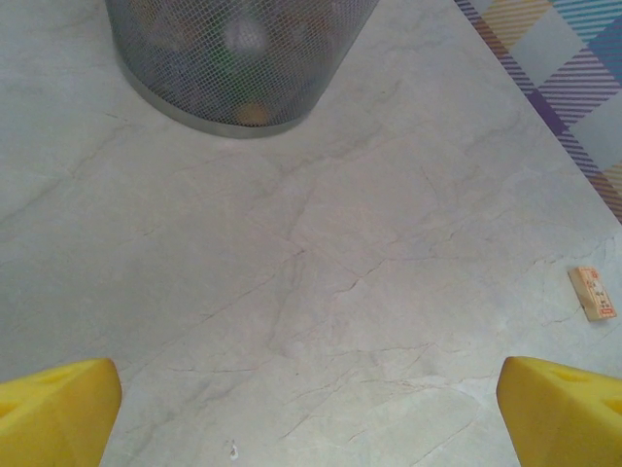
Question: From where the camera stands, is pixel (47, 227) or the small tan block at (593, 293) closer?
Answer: pixel (47, 227)

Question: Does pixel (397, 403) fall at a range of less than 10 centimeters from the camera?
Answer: no

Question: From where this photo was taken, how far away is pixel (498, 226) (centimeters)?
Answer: ~43.6 centimeters

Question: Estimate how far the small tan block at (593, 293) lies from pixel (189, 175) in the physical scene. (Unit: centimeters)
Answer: ~44.8 centimeters

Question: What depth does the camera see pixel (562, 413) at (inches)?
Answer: ~2.8 inches

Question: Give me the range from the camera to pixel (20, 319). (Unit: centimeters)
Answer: ~23.9 centimeters

